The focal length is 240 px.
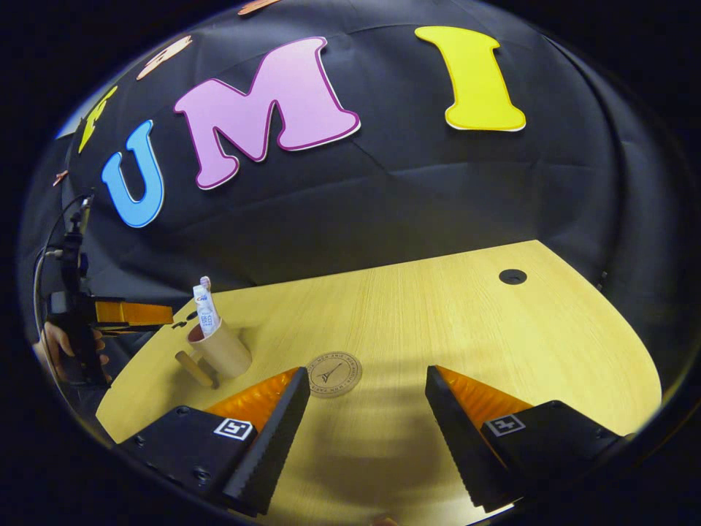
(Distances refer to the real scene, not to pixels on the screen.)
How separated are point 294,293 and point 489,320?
1.424 ft

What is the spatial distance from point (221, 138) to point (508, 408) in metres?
0.569

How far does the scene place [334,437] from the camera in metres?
0.195

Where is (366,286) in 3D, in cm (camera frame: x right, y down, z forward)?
(3.5, 5.7, 49.7)

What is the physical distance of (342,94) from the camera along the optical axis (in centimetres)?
31.2

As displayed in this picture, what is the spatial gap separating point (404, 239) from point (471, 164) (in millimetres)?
232

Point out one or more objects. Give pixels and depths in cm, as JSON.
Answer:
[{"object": "cup", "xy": [225, 352], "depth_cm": 30.9}, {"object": "toothpaste", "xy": [207, 313], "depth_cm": 31.9}, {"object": "coaster", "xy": [334, 373], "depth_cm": 29.5}]

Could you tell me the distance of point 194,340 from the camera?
1.035 feet

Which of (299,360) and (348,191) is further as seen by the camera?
(348,191)

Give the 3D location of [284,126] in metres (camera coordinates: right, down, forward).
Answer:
(-0.123, -0.281, 0.350)

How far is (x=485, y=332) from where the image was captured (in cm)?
27.8

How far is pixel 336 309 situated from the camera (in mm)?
450

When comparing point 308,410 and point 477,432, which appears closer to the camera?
point 477,432

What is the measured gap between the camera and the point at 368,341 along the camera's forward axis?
0.341 m

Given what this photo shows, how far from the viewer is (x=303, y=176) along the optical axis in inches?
16.47

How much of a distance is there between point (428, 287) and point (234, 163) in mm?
474

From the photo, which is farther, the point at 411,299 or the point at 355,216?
the point at 355,216

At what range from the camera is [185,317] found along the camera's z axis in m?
0.590
